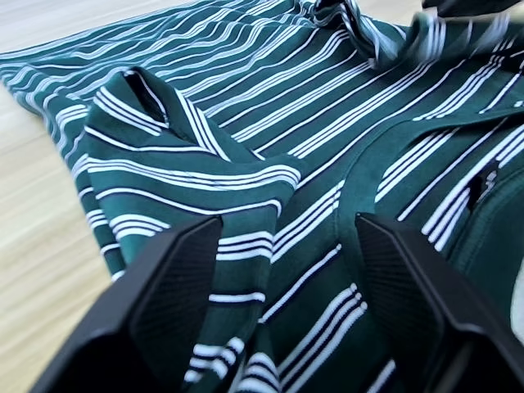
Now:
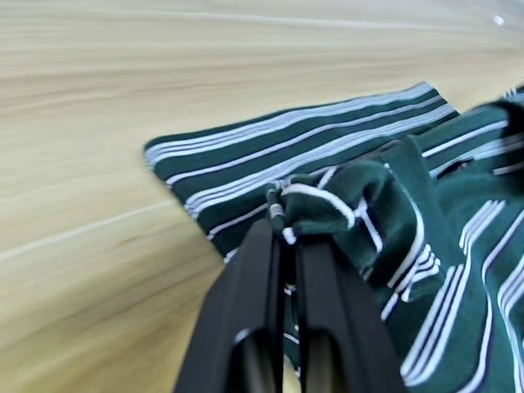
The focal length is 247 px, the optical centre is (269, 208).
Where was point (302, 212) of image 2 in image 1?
moved
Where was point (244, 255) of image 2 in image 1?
on the gripper
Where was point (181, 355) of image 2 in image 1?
out of view
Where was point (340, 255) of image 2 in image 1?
on the gripper
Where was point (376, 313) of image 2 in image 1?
on the gripper
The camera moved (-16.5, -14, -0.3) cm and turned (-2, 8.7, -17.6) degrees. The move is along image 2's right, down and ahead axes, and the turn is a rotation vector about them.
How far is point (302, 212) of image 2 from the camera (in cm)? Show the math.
In image 1: it moved, so can't triangulate
Depth by eye: about 7.7 cm
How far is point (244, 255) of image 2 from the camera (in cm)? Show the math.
In image 1: it moves with the camera, so can't triangulate
Depth by eye: about 6.8 cm
